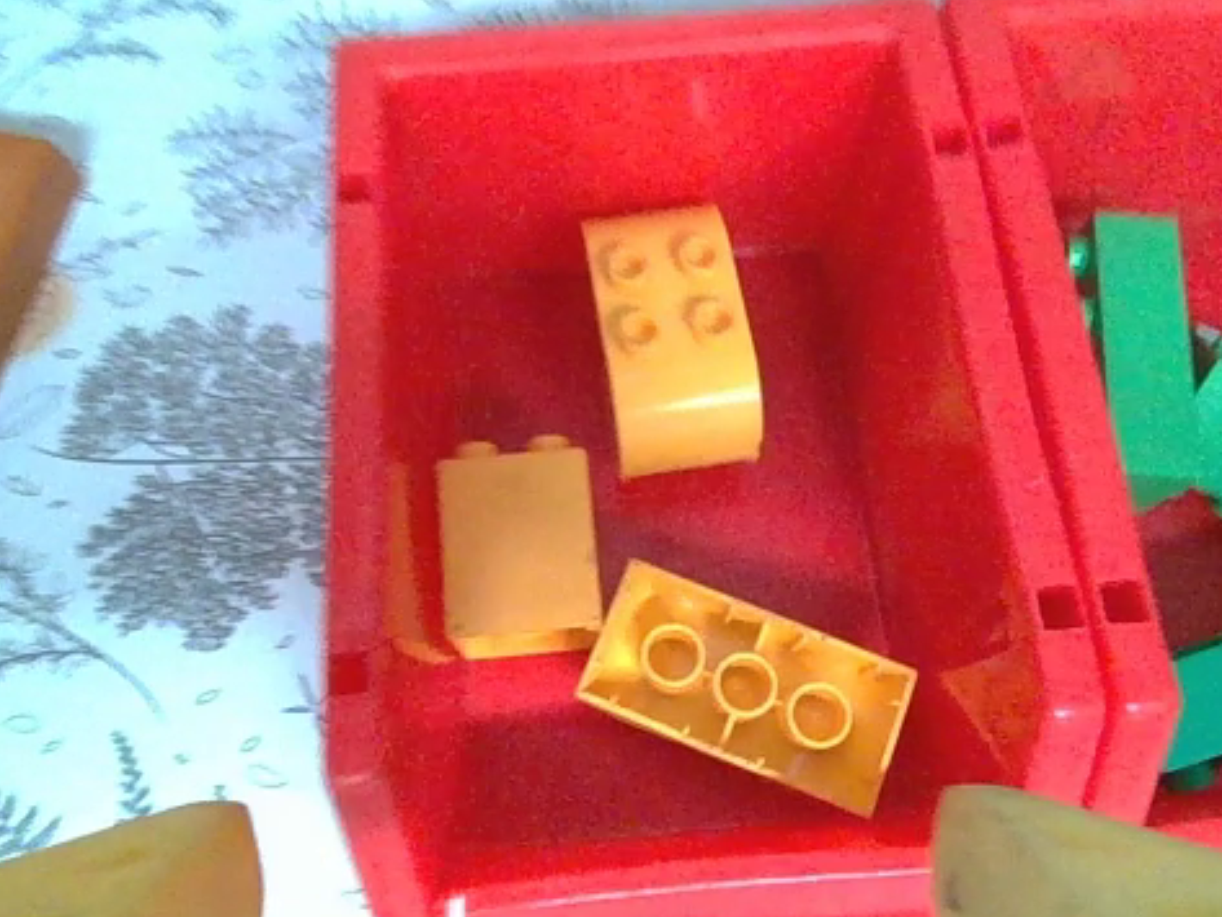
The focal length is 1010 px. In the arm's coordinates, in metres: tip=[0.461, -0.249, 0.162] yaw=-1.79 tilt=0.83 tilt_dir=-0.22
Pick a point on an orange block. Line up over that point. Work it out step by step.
Orange block: pixel (680, 357)
Going straight down, the gripper lands at: (596, 858)
Gap right in the picture ≈ 0.019 m
Gap up in the picture ≈ 0.099 m
Picture right, in the arm's axes = (cos(yaw), sin(yaw)) = (cos(-1.79), sin(-1.79)) = (-0.217, -0.976)
Picture up, in the arm's axes = (-sin(yaw), cos(yaw)) = (0.976, -0.217)
Move = gap right * picture right + gap up * picture up = 0.019 * (-0.217, -0.976) + 0.099 * (0.976, -0.217) = (0.093, -0.040) m
Target = tip + move = (0.461, -0.249) + (0.093, -0.040) = (0.554, -0.289) m
Distance to move = sqrt(0.093^2 + (-0.040)^2) = 0.101 m
Already lined up (within 0.02 m)? 0.101 >= 0.02, so no
